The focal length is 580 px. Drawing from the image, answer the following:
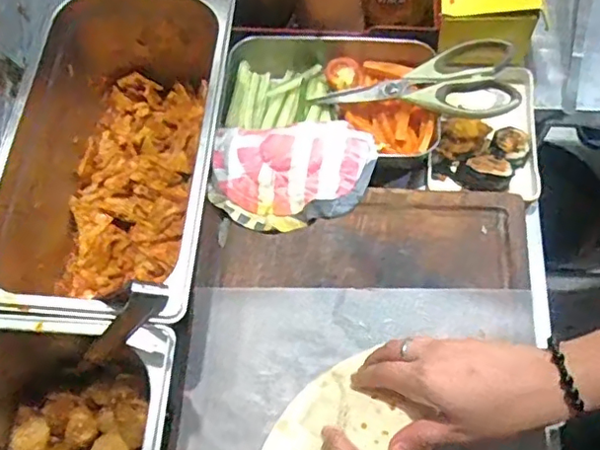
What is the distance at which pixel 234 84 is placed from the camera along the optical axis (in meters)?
0.637

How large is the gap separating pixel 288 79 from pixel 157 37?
145 millimetres

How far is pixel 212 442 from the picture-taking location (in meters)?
0.478

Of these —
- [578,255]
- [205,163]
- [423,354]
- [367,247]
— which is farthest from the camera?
[578,255]

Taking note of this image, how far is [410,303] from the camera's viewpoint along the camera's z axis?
0.513 meters

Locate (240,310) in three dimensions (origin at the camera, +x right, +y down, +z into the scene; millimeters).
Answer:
(-54, 77, 518)

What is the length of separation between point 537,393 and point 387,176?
0.305 metres

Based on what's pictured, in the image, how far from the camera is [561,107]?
2.096 ft

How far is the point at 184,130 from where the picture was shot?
23.20 inches

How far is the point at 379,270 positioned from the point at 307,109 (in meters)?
0.209

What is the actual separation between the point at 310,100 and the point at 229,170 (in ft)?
0.428

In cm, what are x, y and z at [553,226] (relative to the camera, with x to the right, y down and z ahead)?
(54.2, 0.3, 123.4)

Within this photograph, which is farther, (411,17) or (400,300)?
(411,17)

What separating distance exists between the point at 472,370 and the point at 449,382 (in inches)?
0.67

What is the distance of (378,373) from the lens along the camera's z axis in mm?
434

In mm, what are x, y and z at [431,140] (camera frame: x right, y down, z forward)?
(135, -87, 591)

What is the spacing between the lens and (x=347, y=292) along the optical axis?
1.708ft

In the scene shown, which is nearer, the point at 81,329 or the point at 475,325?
the point at 81,329

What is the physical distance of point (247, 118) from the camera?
0.636 metres

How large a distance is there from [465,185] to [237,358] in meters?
0.285

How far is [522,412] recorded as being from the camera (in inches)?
14.29

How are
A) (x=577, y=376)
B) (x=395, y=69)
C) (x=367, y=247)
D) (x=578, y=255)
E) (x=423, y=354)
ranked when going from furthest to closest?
1. (x=578, y=255)
2. (x=395, y=69)
3. (x=367, y=247)
4. (x=423, y=354)
5. (x=577, y=376)
